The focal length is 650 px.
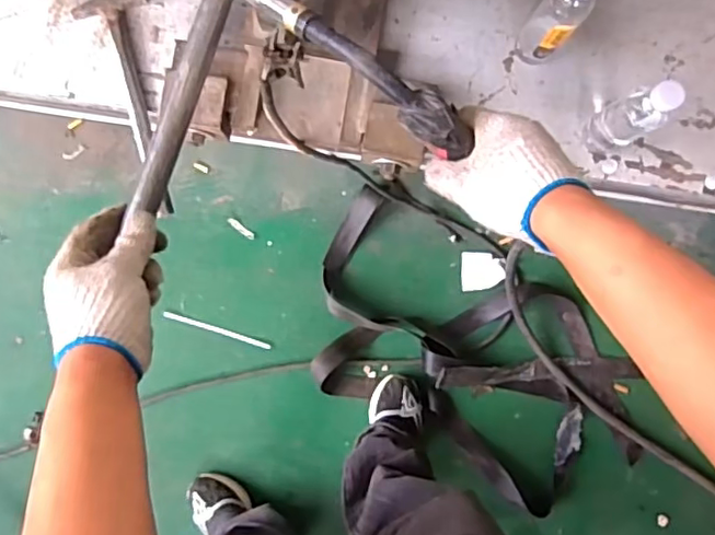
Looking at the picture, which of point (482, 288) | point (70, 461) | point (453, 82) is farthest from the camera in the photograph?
point (482, 288)

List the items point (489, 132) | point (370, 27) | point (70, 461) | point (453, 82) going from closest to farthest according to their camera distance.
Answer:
point (70, 461) → point (489, 132) → point (370, 27) → point (453, 82)

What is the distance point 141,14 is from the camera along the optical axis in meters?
0.861

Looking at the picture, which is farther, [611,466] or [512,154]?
[611,466]

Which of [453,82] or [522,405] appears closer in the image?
[453,82]

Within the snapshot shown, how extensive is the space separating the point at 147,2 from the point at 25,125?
2.270 feet

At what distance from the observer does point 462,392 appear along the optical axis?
139.2 centimetres

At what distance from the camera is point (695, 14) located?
88.9cm

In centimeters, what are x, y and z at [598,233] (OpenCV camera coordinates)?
(15.8, -2.3, 42.1)

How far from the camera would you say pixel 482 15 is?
0.881m

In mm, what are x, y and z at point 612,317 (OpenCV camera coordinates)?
(169, 32, 429)

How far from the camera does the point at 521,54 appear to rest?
2.860ft

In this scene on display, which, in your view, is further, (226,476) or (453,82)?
(226,476)

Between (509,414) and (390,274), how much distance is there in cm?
38.7

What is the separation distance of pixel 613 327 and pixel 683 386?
57mm

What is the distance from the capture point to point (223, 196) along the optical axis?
1.392 m

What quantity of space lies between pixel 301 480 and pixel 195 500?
0.701ft

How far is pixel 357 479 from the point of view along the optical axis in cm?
119.9

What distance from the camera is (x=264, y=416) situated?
1.386 meters

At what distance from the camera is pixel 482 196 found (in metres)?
0.481

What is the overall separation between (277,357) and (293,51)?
87.2 centimetres

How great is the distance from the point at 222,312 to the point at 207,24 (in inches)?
34.97

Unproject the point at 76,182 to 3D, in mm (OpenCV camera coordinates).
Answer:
(-581, -180, 1354)
